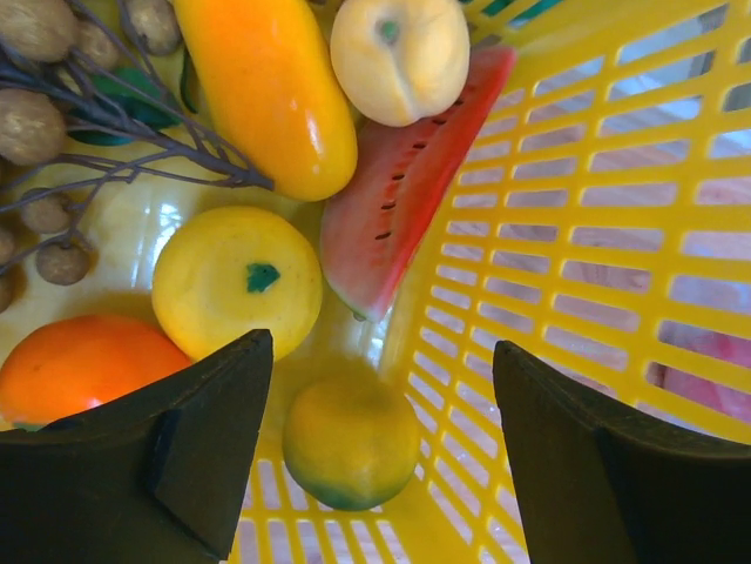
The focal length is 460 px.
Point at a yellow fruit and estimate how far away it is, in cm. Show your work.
Position in the image: (236, 273)
Opposite edges: (152, 284), (320, 281)
Size in pixels = √((320 − 152)² + (284 − 281)²) = 168 px
True size ≈ 7.4 cm
Depth = focal length × true size / size in pixels = 460 × 7.4 / 168 = 20.3 cm
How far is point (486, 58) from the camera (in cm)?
22.9
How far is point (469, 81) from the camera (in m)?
0.23
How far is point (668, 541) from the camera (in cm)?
6.0
